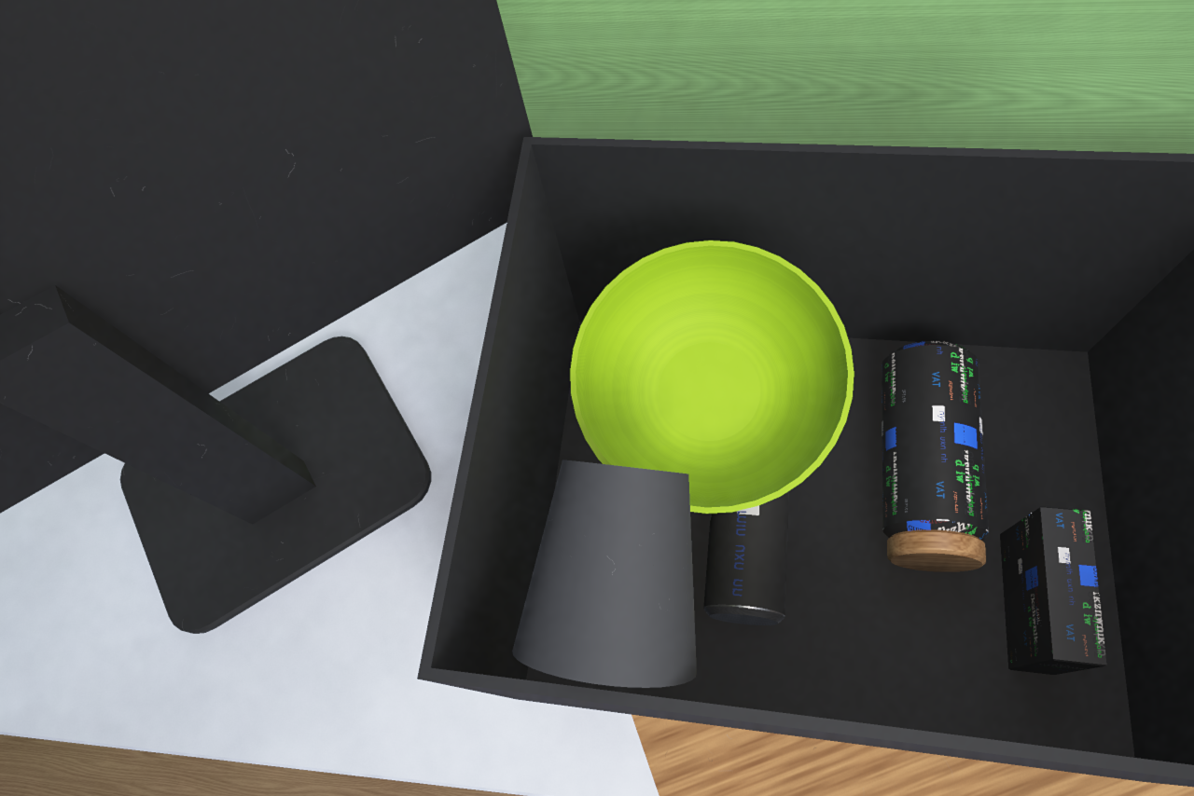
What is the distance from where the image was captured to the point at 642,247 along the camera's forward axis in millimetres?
548

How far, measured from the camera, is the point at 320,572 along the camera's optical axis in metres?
0.607

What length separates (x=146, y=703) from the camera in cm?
58.3

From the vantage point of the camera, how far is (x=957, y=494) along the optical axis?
0.511 metres

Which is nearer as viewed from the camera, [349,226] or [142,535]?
[349,226]

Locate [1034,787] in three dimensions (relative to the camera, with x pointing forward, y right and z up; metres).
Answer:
(0.502, 0.274, -0.244)

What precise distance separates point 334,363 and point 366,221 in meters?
0.228

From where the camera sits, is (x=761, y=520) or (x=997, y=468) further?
(x=997, y=468)

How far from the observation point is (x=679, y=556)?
36.3 cm

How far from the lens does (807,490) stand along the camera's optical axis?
58.7 centimetres

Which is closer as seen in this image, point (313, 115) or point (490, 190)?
point (313, 115)

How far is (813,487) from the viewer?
588 millimetres

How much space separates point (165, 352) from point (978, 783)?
1.839 feet

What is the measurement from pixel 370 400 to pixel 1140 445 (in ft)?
1.806

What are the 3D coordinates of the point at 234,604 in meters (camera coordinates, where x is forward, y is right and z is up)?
(0.594, -0.268, -0.153)

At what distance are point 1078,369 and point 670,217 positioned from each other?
33.9cm

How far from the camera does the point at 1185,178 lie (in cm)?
42.4

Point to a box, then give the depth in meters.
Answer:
(1051, 593), 0.474 meters

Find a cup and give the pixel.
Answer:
(613, 580)
